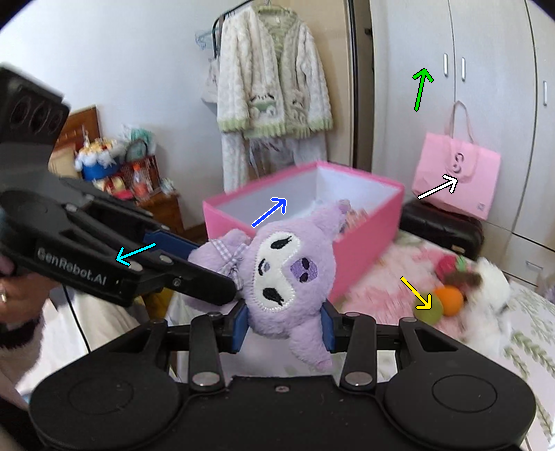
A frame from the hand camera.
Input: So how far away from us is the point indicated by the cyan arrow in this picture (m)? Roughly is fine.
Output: about 0.09 m
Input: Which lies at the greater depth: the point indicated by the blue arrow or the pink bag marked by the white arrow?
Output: the pink bag marked by the white arrow
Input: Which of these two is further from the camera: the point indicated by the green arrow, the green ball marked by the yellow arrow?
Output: the point indicated by the green arrow
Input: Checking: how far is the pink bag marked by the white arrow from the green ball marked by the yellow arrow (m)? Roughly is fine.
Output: about 0.70 m
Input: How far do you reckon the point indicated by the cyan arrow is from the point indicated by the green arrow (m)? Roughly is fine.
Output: about 1.10 m
